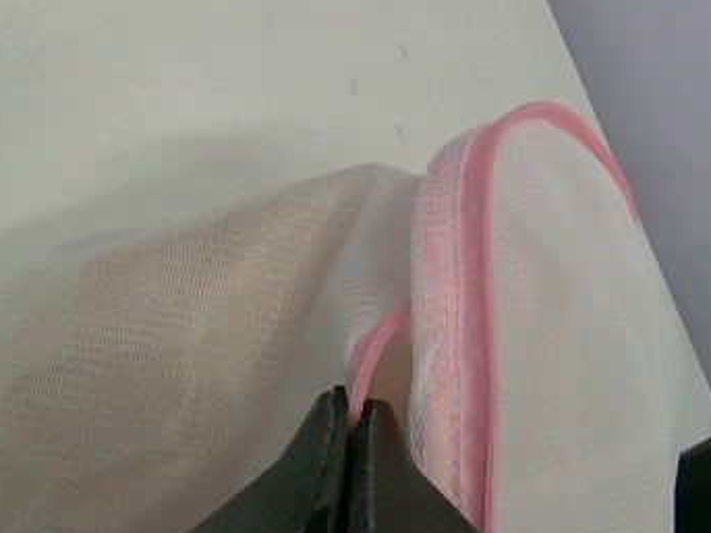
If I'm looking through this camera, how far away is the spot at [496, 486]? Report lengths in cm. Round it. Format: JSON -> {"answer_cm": 14}
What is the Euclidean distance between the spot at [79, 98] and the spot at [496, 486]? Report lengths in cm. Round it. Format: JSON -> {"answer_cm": 24}
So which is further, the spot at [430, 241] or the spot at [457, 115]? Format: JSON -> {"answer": "spot at [457, 115]"}
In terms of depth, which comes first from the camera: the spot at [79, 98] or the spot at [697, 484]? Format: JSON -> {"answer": "spot at [697, 484]"}
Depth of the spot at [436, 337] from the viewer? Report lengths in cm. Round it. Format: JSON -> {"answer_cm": 14}
